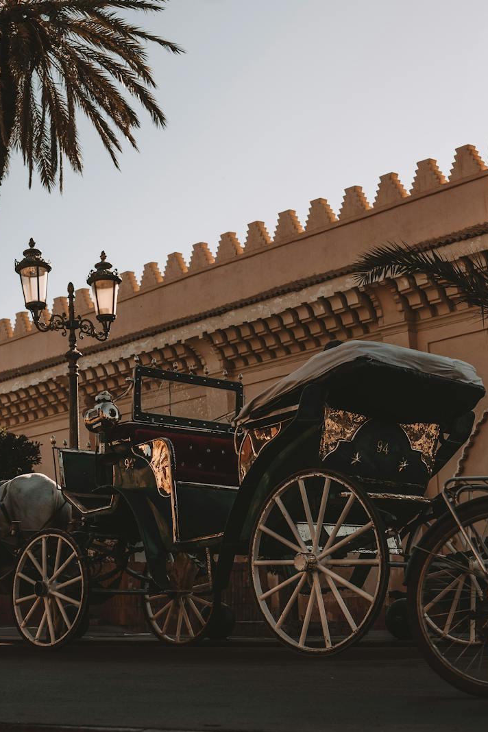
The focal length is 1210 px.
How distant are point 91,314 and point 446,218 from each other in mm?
9997

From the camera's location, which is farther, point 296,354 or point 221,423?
point 296,354

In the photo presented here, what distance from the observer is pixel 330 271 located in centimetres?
2383

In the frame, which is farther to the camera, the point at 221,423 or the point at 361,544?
the point at 221,423

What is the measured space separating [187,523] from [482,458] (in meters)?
14.4

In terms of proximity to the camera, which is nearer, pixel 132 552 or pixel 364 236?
pixel 132 552

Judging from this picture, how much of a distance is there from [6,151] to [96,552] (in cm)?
1300

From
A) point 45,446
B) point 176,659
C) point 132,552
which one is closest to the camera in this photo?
point 176,659

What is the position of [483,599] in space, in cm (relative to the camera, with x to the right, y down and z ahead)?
(83, 81, 419)

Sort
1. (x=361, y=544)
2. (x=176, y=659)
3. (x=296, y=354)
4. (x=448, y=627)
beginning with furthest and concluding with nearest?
1. (x=296, y=354)
2. (x=176, y=659)
3. (x=361, y=544)
4. (x=448, y=627)

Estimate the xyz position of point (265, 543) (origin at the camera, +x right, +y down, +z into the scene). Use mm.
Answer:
(121, 985, 6683)

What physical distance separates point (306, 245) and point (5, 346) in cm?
1164

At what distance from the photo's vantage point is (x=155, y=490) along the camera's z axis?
8029 millimetres

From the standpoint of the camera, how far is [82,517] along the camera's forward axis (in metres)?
9.01

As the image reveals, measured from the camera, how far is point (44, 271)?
57.2 ft

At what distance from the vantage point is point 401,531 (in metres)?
7.02

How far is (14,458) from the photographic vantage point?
70.9 feet

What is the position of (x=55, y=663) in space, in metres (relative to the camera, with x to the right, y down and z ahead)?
(-1.16, 1.82, 7.26)

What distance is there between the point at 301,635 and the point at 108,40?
659 inches

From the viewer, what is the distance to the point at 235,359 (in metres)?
26.5

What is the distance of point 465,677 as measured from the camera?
13.9 feet

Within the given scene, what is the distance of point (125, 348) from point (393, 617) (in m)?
20.0

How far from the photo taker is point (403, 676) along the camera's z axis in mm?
5567
